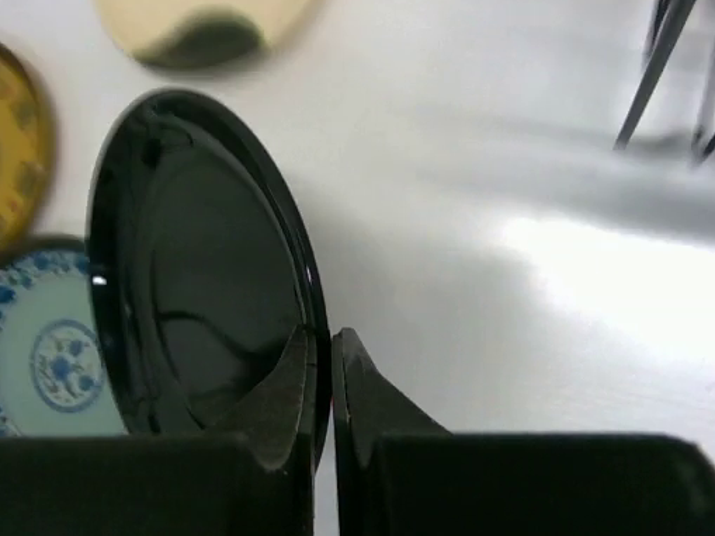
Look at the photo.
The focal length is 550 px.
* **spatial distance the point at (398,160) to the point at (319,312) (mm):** 148
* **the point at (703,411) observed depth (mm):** 237
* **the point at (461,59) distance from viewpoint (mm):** 265
